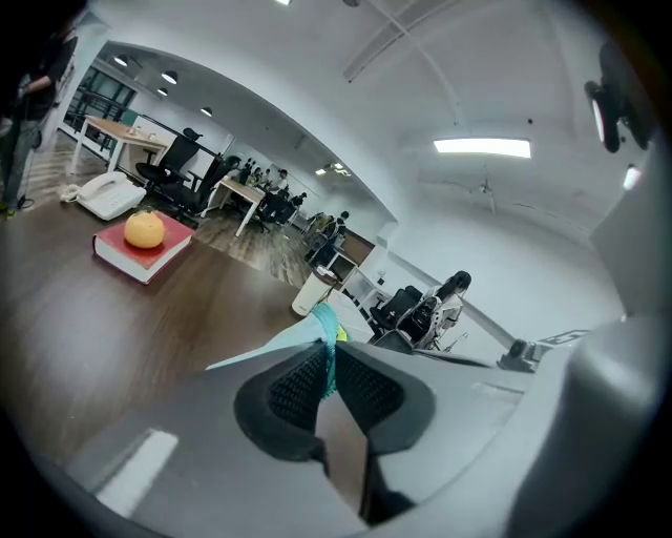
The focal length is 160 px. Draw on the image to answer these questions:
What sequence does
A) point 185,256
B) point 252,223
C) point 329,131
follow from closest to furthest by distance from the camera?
point 185,256 → point 329,131 → point 252,223

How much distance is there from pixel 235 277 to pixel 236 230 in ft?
8.987

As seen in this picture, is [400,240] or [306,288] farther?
[400,240]

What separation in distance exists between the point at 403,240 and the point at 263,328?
3405 mm

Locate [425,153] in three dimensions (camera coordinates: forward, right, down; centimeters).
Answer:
(231.6, 176.3, -211.3)

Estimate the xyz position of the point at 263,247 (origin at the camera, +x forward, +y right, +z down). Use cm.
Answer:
(290.6, -132.5, -37.5)

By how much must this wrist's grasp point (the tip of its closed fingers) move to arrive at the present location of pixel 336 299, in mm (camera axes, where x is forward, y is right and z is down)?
(558, 14, 90)

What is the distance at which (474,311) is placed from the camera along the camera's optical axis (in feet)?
5.975

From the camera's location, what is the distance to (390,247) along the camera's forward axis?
340.5 centimetres

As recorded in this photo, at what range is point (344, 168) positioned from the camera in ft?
8.687

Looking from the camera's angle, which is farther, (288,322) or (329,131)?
(329,131)

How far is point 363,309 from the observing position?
3.041 m

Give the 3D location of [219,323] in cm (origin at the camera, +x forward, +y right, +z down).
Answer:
(30.8, -25.6, 13.0)

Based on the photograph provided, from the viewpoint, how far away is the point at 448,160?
6.739ft

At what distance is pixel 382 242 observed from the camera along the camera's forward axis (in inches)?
139.75

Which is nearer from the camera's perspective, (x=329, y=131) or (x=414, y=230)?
(x=329, y=131)

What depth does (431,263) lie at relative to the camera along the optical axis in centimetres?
258.7

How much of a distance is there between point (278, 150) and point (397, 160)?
156.42 inches

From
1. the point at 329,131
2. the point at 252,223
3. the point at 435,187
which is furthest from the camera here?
the point at 252,223

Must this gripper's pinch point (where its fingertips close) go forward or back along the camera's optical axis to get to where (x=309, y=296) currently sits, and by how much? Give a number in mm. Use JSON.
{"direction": "forward", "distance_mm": 410}

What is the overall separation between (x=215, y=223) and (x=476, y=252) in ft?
14.498

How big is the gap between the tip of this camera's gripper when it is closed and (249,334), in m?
0.330

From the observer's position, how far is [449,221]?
2571mm

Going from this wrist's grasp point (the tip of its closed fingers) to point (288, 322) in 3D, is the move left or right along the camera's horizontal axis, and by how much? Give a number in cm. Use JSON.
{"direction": "left", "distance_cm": 14.7}

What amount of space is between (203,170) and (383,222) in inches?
147.52

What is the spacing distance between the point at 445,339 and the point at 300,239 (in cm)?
463.0

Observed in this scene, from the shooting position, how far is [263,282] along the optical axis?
57.7cm
